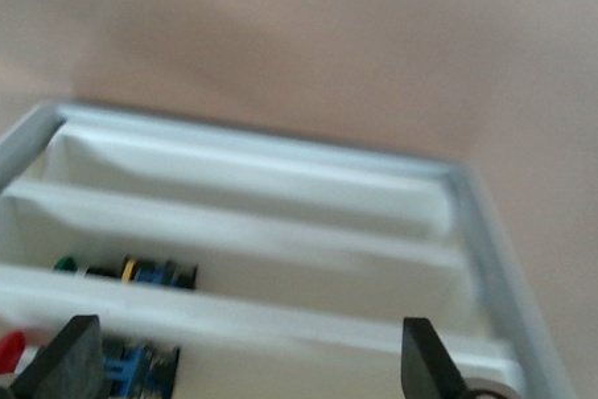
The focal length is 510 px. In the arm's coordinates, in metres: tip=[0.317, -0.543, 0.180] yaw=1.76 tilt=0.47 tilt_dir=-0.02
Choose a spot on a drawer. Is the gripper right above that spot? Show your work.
Drawer: pixel (252, 307)
Going straight down, the gripper lands at: (295, 97)
Offset right in the picture ≈ -0.007 m
Offset up in the picture ≈ -0.027 m
Picture right, in the arm's axes = (cos(yaw), sin(yaw)) = (cos(1.76), sin(1.76)) = (-0.188, 0.982)
Picture up, in the arm's axes = (-sin(yaw), cos(yaw)) = (-0.982, -0.188)
Move = offset right × picture right + offset up × picture up = -0.007 × (-0.188, 0.982) + (-0.027) × (-0.982, -0.188) = (0.028, -0.002) m
Target = tip + move = (0.317, -0.543) + (0.028, -0.002) = (0.345, -0.545) m
Distance to move = √(0.028² + (-0.002)²) = 0.028 m
Lined up (within 0.02 m)? 0.028 ≥ 0.02, so no
